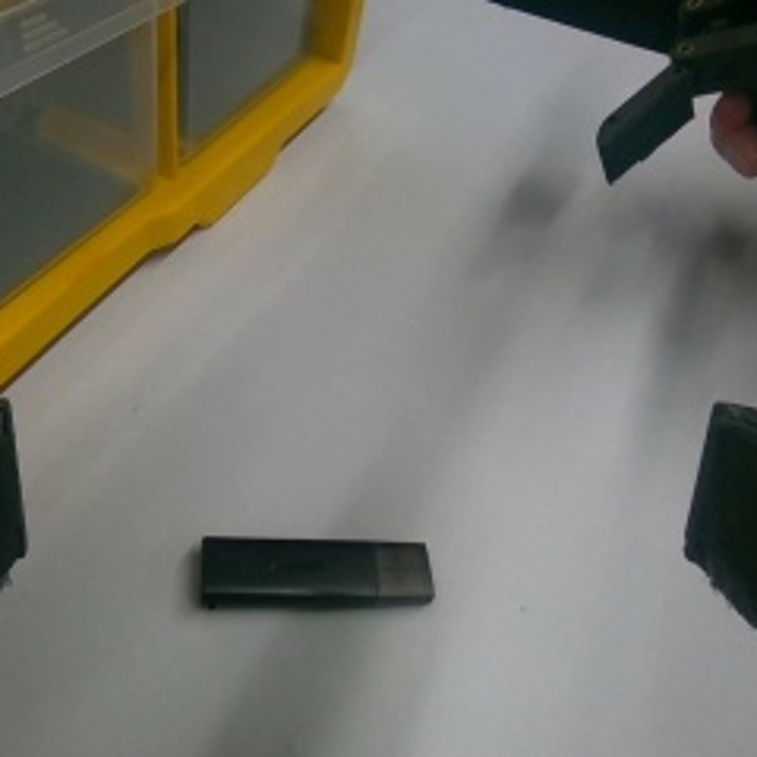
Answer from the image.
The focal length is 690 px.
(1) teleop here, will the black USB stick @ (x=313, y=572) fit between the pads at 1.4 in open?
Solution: yes
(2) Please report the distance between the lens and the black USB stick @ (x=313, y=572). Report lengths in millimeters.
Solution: The camera is 178 mm from the black USB stick @ (x=313, y=572).
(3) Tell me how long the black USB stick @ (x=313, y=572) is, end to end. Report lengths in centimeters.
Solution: About 6.1 cm.
